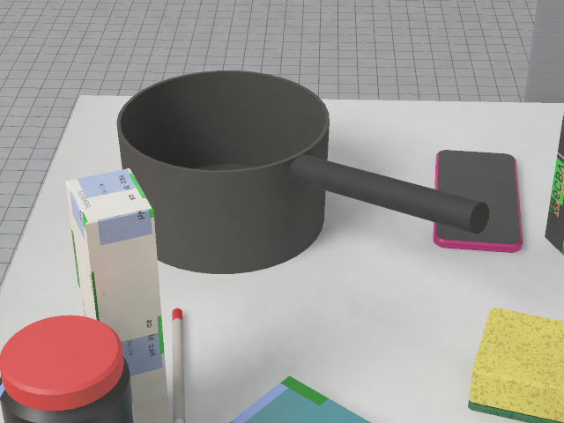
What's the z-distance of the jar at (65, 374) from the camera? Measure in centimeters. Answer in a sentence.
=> The jar at (65, 374) has a depth from the camera of 59.2 centimeters.
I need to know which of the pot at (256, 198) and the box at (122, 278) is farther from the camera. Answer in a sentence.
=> Of the pot at (256, 198) and the box at (122, 278), the more remote from the camera is the pot.
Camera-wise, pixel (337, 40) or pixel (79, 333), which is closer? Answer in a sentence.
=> In this photo, of pixel (337, 40) and pixel (79, 333), the one closer to the camera is pixel (79, 333).
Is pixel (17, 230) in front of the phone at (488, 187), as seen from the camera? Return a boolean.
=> false
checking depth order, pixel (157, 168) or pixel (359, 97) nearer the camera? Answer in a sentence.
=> Between pixel (157, 168) and pixel (359, 97), the lens is nearest to pixel (157, 168).
